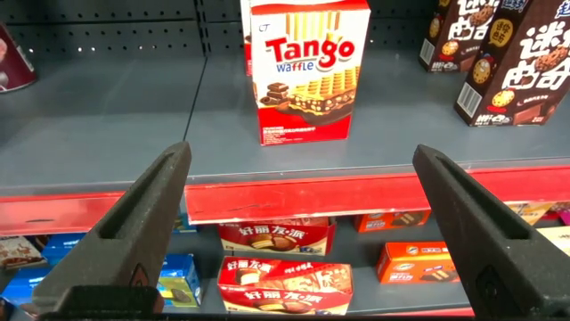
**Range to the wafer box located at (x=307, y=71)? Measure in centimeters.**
about 26.2 cm

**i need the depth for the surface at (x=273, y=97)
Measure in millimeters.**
about 276 mm

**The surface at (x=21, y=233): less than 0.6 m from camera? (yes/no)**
yes

